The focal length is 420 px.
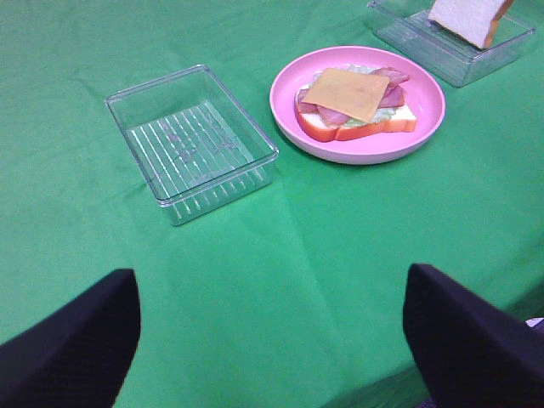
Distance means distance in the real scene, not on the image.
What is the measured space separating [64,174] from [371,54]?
0.421m

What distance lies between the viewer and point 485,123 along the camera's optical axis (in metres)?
0.522

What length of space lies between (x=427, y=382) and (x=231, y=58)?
587 millimetres

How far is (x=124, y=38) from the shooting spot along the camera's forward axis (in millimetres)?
678

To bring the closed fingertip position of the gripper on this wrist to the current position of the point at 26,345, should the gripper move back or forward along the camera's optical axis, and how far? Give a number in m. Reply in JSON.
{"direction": "back", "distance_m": 0.042}

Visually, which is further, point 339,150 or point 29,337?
point 339,150

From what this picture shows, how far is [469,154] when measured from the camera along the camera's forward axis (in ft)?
1.603

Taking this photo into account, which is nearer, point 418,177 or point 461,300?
point 461,300

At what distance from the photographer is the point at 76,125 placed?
0.543m

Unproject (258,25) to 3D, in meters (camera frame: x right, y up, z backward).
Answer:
(-0.019, 0.264, -0.693)

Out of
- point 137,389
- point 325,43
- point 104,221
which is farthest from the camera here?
point 325,43

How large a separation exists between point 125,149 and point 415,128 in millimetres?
352

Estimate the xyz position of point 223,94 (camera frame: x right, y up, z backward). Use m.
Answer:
(-0.056, 0.110, -0.512)

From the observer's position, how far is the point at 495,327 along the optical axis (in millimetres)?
84

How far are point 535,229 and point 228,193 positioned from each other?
1.021ft

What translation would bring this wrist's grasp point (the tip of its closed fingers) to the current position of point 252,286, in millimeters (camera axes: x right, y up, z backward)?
(-16, -62, -267)

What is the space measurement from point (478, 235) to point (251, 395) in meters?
0.264

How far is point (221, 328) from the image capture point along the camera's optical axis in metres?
0.364

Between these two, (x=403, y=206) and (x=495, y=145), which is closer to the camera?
(x=403, y=206)

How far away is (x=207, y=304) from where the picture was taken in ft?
1.240

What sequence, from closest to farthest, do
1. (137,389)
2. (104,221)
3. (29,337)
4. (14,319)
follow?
(29,337)
(137,389)
(14,319)
(104,221)

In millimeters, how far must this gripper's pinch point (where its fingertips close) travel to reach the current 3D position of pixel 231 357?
254

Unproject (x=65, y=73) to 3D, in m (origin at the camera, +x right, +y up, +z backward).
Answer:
(-0.300, 0.164, -0.619)

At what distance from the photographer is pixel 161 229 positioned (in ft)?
1.421

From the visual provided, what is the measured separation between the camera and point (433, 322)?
103 mm

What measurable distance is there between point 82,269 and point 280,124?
0.259 m

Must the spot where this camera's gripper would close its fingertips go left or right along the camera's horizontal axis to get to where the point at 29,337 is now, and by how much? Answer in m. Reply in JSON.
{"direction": "left", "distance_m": 0.046}
